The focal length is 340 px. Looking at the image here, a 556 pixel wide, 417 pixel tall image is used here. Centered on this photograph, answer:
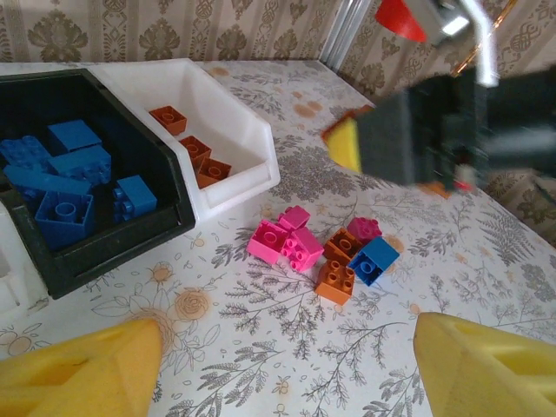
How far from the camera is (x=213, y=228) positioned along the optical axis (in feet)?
1.125

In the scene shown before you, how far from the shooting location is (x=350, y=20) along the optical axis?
74.5 cm

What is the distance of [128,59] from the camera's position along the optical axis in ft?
1.704

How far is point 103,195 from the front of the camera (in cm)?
31.8

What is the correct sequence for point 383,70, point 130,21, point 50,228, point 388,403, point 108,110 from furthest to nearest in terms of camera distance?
point 383,70, point 130,21, point 108,110, point 388,403, point 50,228

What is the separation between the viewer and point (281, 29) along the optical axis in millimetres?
677

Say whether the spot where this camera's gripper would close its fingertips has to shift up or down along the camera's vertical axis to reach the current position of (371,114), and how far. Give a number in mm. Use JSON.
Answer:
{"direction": "up", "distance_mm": 93}

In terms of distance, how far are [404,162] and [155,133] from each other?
0.207 metres

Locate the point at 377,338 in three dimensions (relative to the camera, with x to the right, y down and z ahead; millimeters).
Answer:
(91, 122, 318)

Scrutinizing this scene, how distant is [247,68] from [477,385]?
0.645m

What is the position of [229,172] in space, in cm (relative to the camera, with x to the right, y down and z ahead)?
(-5.7, -4.0, 37.5)

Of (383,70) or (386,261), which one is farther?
(383,70)

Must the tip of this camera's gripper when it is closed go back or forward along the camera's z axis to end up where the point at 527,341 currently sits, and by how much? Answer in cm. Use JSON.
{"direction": "back", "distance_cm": 2.2}

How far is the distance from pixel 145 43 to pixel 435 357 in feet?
1.909

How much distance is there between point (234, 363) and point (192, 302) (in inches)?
2.36

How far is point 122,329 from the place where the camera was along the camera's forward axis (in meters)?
0.083

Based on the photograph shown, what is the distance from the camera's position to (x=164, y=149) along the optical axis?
0.281 meters

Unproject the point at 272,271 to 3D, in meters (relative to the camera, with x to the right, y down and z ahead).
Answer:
(-0.008, 0.061, 0.331)

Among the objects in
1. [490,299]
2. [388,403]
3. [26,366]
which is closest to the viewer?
[26,366]

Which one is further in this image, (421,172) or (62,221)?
(62,221)

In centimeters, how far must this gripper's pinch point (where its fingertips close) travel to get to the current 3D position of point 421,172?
15.0

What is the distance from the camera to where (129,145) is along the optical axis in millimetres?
305

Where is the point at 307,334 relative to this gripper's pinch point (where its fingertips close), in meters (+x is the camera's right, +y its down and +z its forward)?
(0.022, 0.076, 0.203)

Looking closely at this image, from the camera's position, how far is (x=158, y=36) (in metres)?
0.525

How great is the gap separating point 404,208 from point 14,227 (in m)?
0.442

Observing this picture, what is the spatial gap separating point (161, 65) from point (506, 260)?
0.529m

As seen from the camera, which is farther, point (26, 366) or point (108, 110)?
point (108, 110)
